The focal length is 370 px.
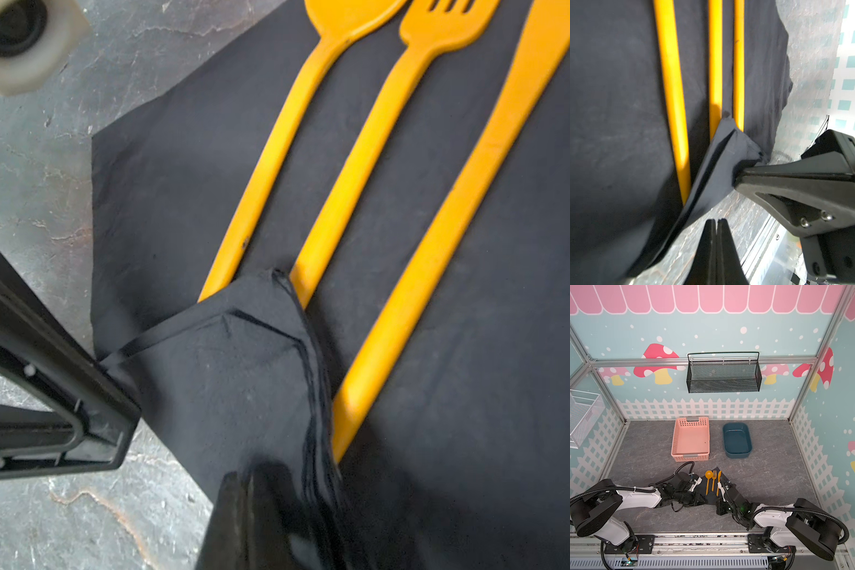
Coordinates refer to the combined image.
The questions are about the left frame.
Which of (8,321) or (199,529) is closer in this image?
(8,321)

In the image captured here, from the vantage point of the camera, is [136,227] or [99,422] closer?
[99,422]

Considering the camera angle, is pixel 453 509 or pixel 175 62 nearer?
pixel 453 509

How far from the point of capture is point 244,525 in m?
0.076

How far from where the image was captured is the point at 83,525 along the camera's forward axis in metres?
0.130

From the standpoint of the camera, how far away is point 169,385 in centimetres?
11.6

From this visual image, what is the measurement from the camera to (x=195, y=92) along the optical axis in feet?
0.502

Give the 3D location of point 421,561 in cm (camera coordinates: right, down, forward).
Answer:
(2.9, 5.7, 8.4)

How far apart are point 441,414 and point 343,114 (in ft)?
0.278

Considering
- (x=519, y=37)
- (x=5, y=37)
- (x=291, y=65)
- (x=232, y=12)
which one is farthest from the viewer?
(x=232, y=12)

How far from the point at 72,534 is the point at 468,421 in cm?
14.3

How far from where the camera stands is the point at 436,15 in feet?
0.360

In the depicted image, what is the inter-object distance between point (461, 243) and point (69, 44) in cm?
11.5

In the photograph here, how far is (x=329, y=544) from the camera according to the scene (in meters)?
0.086

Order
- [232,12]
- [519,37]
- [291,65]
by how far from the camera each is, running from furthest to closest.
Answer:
1. [232,12]
2. [291,65]
3. [519,37]

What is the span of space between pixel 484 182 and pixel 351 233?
33 millimetres

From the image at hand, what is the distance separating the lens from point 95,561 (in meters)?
0.124

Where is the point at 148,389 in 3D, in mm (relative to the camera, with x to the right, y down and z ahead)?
(-47, 33, 121)

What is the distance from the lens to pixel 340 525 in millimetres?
86

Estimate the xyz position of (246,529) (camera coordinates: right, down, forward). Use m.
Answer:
(-0.008, 0.047, 0.075)

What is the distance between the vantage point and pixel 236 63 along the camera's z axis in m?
0.146

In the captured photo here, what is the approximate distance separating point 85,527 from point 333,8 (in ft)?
0.627

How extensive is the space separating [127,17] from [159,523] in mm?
223
